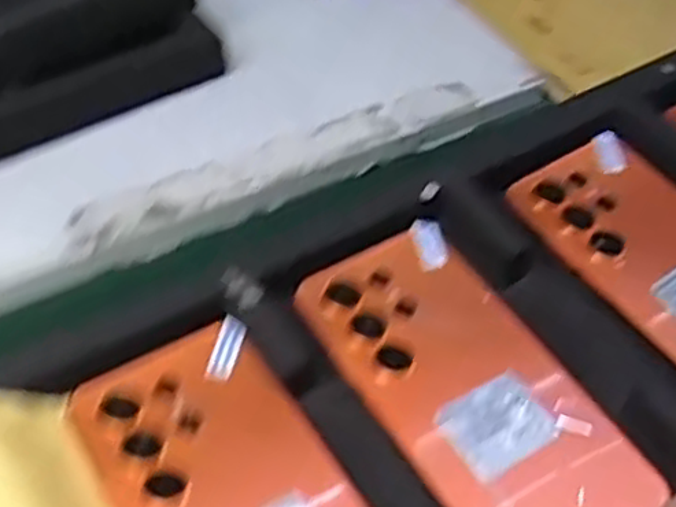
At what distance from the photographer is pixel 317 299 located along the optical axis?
392 mm

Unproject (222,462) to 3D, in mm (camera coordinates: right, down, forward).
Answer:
(-44, 81, 343)

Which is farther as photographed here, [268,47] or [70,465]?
[268,47]

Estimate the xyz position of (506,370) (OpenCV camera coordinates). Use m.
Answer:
(0.071, 0.050, 0.366)

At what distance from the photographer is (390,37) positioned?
665mm

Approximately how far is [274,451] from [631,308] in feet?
0.570

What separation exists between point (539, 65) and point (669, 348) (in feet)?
0.986

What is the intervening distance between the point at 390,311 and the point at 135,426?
11.7 centimetres

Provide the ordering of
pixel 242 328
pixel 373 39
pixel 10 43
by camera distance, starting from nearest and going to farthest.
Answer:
pixel 242 328
pixel 10 43
pixel 373 39

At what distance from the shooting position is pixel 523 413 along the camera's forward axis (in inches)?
13.95

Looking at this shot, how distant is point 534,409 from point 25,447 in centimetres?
19.9

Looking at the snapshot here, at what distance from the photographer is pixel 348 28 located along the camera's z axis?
0.669m

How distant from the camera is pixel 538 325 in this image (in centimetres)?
38.5

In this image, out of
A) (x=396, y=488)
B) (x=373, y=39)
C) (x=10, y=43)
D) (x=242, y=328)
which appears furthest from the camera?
(x=373, y=39)

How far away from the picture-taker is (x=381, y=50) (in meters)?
0.671

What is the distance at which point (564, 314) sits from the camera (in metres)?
0.390

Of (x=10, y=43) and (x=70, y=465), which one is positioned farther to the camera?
(x=10, y=43)

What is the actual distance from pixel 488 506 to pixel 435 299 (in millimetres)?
100

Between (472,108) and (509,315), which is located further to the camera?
(472,108)

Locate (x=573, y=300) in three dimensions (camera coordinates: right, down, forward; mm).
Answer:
(108, 22, 396)

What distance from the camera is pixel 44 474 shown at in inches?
13.29

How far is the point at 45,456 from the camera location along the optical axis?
0.342m

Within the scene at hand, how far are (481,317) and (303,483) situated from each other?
110 mm
